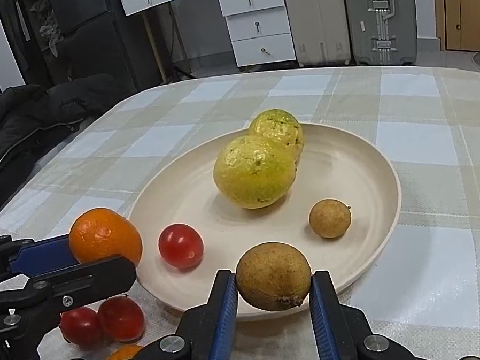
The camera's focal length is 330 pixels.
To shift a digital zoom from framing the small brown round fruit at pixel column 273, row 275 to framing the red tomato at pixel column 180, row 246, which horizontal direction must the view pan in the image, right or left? left
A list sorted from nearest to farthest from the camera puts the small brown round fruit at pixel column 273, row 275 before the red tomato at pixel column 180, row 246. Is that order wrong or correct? correct
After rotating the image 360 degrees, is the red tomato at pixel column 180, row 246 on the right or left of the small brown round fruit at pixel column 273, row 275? left
